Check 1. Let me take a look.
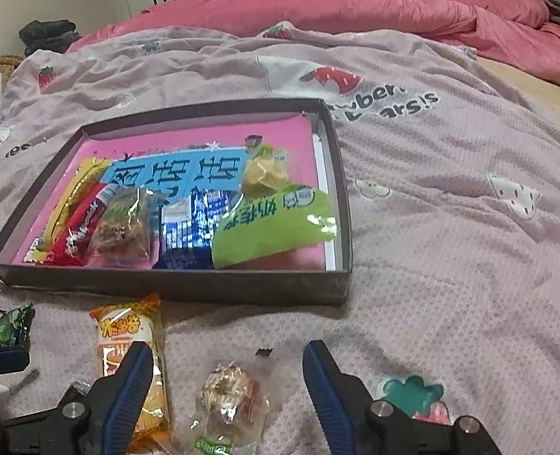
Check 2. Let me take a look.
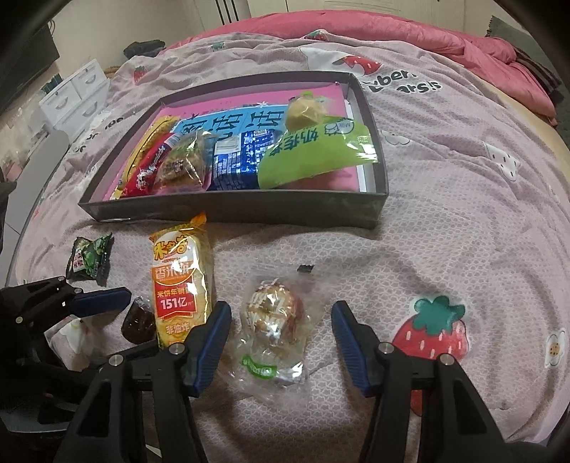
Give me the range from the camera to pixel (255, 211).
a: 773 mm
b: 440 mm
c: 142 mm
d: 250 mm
c
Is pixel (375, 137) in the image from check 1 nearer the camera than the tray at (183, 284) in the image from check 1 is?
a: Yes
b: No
b
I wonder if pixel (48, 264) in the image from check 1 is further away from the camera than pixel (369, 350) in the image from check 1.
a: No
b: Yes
b
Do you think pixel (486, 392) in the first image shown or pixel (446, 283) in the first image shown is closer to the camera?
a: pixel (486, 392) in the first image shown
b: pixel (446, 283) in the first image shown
a
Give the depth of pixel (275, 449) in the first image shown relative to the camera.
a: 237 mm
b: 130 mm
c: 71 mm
b
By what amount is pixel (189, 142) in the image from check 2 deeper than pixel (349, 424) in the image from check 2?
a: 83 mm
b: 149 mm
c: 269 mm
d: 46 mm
a
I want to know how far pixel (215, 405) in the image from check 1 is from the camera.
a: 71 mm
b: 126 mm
b
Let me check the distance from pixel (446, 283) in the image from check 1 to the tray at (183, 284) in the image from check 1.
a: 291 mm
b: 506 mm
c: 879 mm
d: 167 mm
d
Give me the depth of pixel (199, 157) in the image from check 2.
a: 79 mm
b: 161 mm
b
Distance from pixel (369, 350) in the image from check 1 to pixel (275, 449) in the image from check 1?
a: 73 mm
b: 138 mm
a
